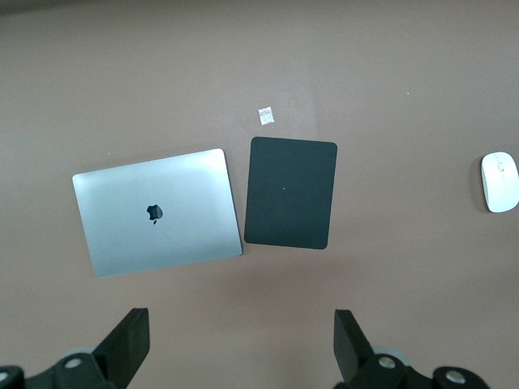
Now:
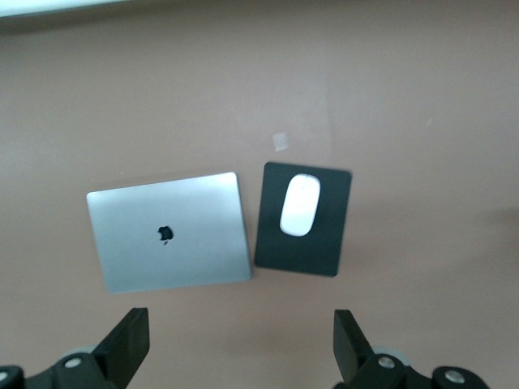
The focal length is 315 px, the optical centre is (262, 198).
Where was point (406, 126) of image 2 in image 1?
[387, 97]
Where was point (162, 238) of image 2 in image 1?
[151, 218]
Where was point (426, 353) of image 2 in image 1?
[417, 321]
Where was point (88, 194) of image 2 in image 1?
[74, 177]
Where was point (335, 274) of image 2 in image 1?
[325, 246]
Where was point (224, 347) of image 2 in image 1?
[217, 326]
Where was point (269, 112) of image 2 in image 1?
[254, 87]
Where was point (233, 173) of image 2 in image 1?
[220, 150]
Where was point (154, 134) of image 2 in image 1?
[140, 113]
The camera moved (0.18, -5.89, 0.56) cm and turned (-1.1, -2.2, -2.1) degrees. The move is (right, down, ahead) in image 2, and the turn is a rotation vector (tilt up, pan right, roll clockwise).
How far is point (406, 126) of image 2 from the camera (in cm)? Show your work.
Same point in image 1: (387, 97)
Lens distortion: small
Corrected for the turn = (387, 97) rotated by (1.1, 2.2, 2.1) degrees = (406, 94)
Disparity in y = 94 - 126 = -32 px
Pixels from centre = 94 - 198 = -104 px
Depth = (focal length × move down - pixels from centre × move ahead) / disparity = (315 × (-5.89) - (-104) × 0.56) / (-32) = (-1855.35 - (-58.24)) / (-32) = -1797.11 / (-32) = 56.2 cm
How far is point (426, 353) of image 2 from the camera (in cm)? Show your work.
Same point in image 1: (417, 321)
Lens distortion: small
Corrected for the turn = (417, 321) rotated by (1.1, 2.2, 2.1) degrees = (426, 322)
Disparity in y = 322 - 353 = -31 px
Pixels from centre = 322 - 198 = 124 px
Depth = (focal length × move down - pixels from centre × move ahead) / disparity = (315 × (-5.89) - 124 × 0.56) / (-31) = (-1855.35 - 69.44) / (-31) = -1924.79 / (-31) = 62.1 cm
